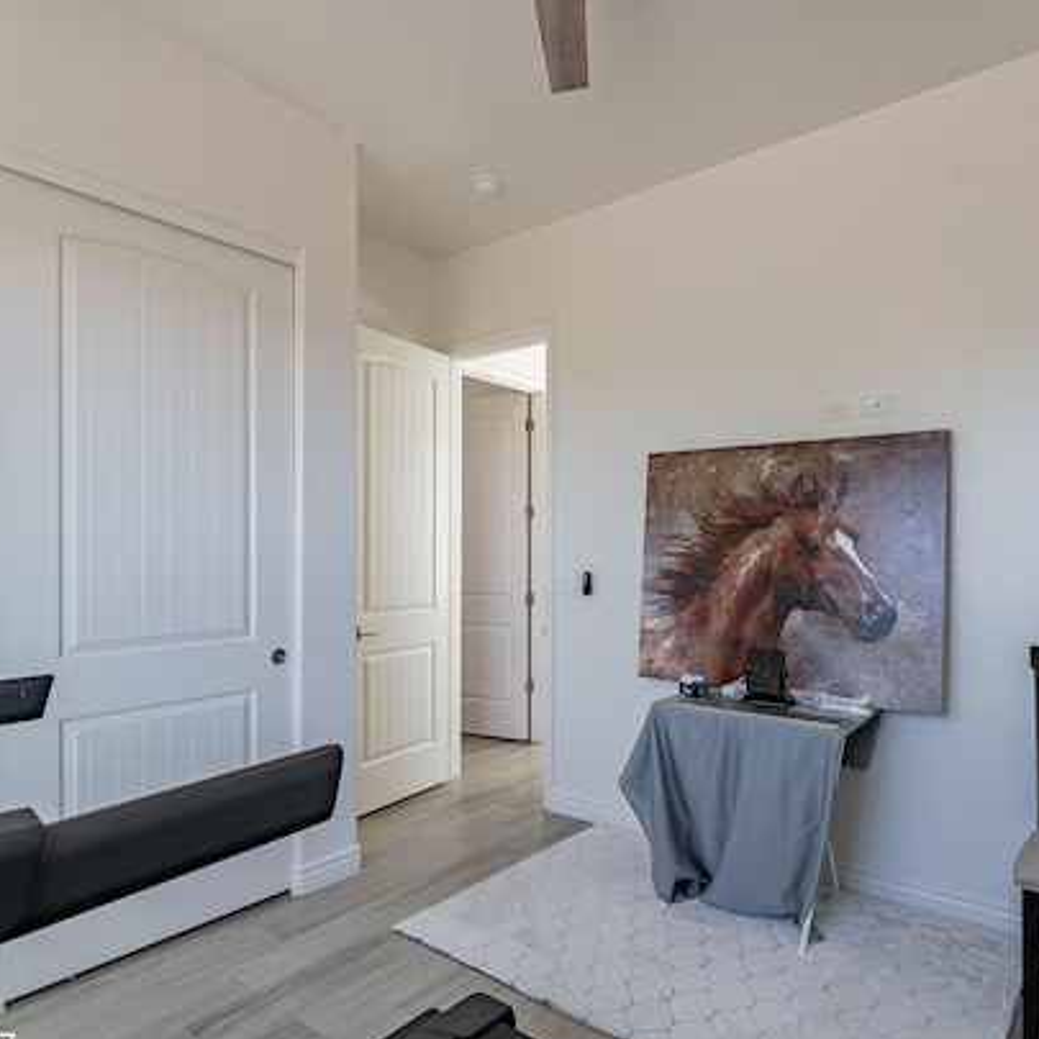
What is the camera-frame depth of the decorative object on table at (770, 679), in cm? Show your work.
Edges: (767, 648), (767, 702)
Actual size parallel to the image plane ≈ 20.4 cm
Size in the image = 702 − 648 = 54 px
Focal length ≈ 730 px
Distance from the camera = focal length × actual size ÷ size in the image = 730 × 20.4 ÷ 54 = 275.8 cm
